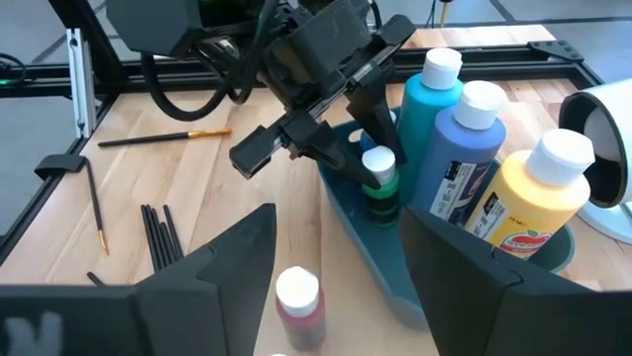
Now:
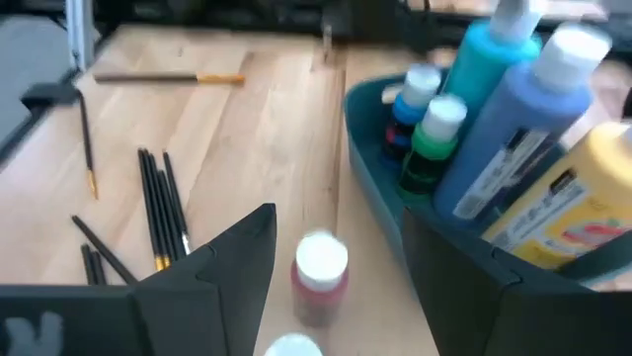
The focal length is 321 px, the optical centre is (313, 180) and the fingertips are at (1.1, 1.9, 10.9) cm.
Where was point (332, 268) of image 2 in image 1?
[306, 296]
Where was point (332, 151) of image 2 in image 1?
[312, 188]
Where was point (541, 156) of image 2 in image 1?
[480, 179]
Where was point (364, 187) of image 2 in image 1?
[340, 218]
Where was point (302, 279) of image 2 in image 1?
[284, 308]
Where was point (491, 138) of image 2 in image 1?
[435, 170]
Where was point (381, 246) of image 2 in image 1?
[360, 272]
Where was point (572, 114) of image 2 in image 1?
[491, 146]
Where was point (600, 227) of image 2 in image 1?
[526, 238]
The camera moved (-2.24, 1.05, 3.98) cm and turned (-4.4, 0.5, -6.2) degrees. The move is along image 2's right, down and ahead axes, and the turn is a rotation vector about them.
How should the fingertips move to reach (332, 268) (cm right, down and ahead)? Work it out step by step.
In image 1: (306, 296)
Lens distortion: small
Corrected for the turn = (306, 296) rotated by (4.4, -0.5, 6.2) degrees = (293, 267)
Parallax in x = 293 − 332 = -39 px
Pixels from centre = 293 − 313 = -20 px
Depth = (focal length × move right − pixels from centre × move ahead) ÷ parallax = (321 × (-2.24) − (-20) × 3.98) ÷ (-39) = (-719.04 − (-79.6)) ÷ (-39) = -639.44 ÷ (-39) = 16.4 cm
Right of the camera = (x − centre x) × depth ÷ focal length = (332 − 313) × 16.4 ÷ 321 = 1.0 cm
Down from the camera = (y − centre y) × depth ÷ focal length = (268 − 180) × 16.4 ÷ 321 = 4.5 cm
Offset = (right, down, depth) − fingertips = (1.0, 4.5, 16.4) − (1.1, 1.9, 10.9) = (-0.1, 2.6, 5.5) cm
Would the fingertips close on that exact spot? no
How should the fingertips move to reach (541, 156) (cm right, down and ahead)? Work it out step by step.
In image 1: (480, 179)
Lens distortion: small
Corrected for the turn = (480, 179) rotated by (4.4, -0.5, 6.2) degrees = (477, 172)
Parallax in x = 477 − 541 = -64 px
Pixels from centre = 477 − 313 = 164 px
Depth = (focal length × move right − pixels from centre × move ahead) ÷ parallax = (321 × (-2.24) − 164 × 3.98) ÷ (-64) = (-719.04 − 652.72) ÷ (-64) = -1371.76 ÷ (-64) = 21.4 cm
Right of the camera ≈ 15.4 cm
Down from the camera ≈ -1.6 cm
Offset = (right, down, depth) − fingertips = (15.4, -1.6, 21.4) − (1.1, 1.9, 10.9) = (14.3, -3.5, 10.5) cm
Would the fingertips close on that exact spot? no
